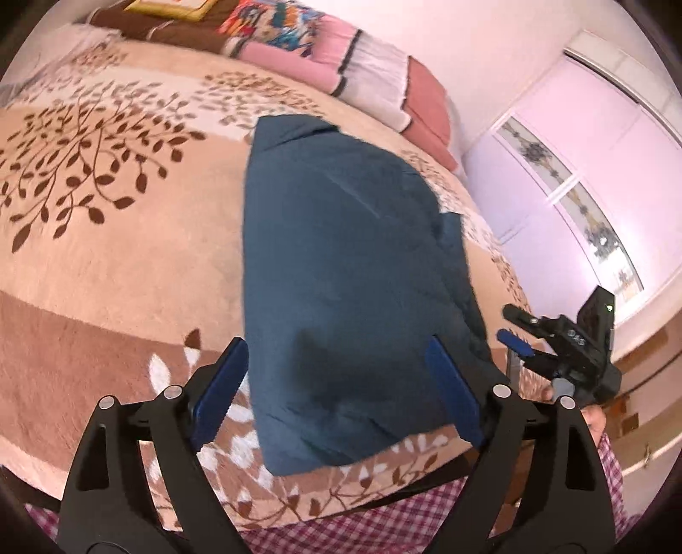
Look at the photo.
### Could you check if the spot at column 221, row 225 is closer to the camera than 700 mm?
yes

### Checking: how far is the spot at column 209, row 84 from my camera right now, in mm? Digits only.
428

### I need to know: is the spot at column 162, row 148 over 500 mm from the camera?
no

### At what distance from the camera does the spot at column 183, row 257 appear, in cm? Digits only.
22.0

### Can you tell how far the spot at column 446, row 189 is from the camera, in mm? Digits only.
871

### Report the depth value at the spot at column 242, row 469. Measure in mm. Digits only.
156

